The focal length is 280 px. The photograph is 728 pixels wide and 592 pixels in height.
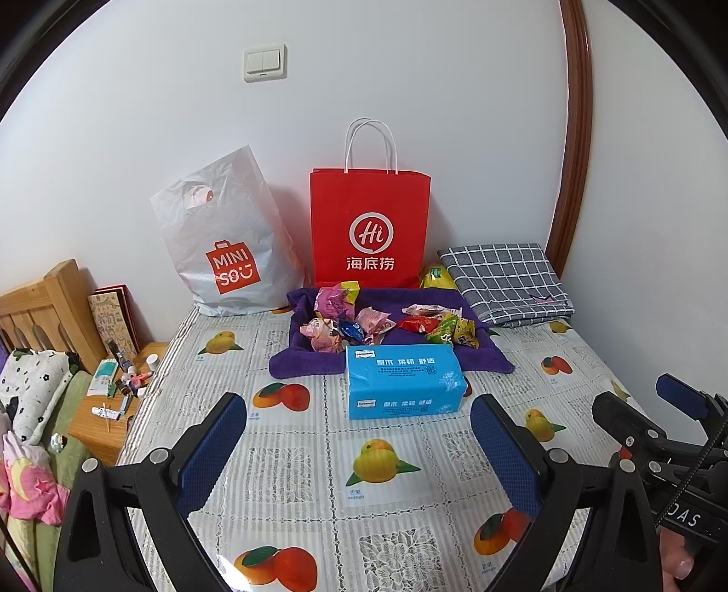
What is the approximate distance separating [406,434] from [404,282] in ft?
1.118

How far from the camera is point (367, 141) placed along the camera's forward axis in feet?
1.776

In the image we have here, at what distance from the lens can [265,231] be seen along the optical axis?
0.470 metres

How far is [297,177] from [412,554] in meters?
0.658

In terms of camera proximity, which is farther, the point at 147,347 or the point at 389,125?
the point at 147,347

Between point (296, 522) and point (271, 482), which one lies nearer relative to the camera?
point (296, 522)

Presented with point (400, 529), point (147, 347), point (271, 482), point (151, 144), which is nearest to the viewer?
point (400, 529)

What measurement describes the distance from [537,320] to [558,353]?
10.5cm

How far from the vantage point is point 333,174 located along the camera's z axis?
47.1cm

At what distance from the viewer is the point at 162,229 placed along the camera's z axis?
43.3cm

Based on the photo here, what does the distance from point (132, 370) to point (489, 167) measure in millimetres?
1072

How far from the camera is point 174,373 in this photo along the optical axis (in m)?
0.386

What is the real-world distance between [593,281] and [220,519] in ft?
3.043

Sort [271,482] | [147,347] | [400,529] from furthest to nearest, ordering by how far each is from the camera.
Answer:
[147,347] → [271,482] → [400,529]

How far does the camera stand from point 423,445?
1.025 feet

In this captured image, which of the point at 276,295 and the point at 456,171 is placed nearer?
the point at 276,295

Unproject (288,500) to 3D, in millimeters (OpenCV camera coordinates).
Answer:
(-81, 217, 237)

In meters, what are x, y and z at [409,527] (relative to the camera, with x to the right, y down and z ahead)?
(0.049, 0.236, 0.216)

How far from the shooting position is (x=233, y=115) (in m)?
0.467

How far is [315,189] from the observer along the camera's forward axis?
48.1 cm

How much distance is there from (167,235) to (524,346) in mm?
733

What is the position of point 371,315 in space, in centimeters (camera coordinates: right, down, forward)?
(1.3, 3.4, 48.8)

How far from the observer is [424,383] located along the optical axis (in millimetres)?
333
